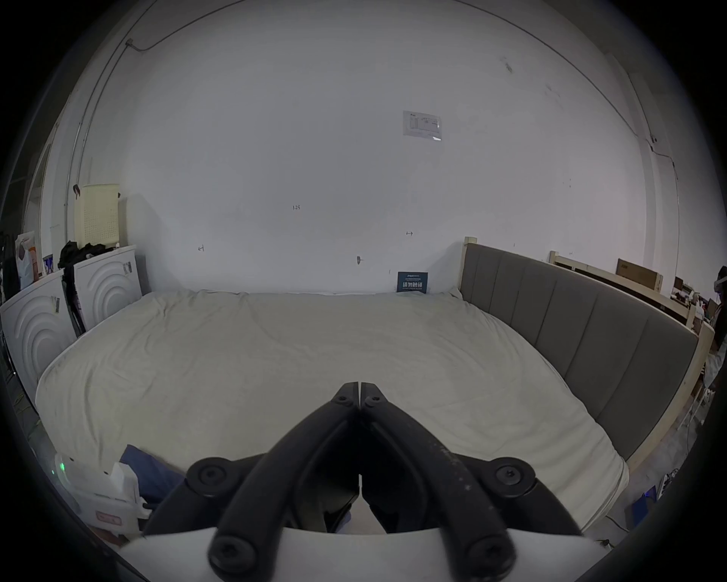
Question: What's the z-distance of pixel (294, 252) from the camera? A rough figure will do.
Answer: Approximately 1129 millimeters.

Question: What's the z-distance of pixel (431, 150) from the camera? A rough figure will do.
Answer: Approximately 992 millimeters.

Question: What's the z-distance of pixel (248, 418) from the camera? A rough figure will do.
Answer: Approximately 360 millimeters.

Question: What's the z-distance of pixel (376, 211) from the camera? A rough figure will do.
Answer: Approximately 1091 millimeters.

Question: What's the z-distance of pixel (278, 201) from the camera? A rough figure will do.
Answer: Approximately 1037 millimeters.

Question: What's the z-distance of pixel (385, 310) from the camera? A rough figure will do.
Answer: Approximately 942 millimeters.

